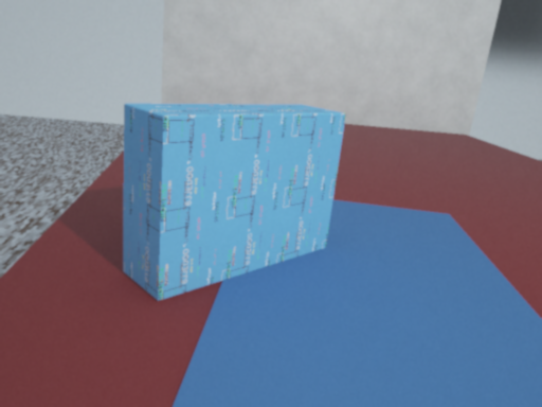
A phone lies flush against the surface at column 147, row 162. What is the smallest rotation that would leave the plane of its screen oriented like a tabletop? approx. 90°
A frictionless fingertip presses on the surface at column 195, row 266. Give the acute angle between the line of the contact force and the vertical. approx. 90°
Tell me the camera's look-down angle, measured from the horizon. approx. 18°
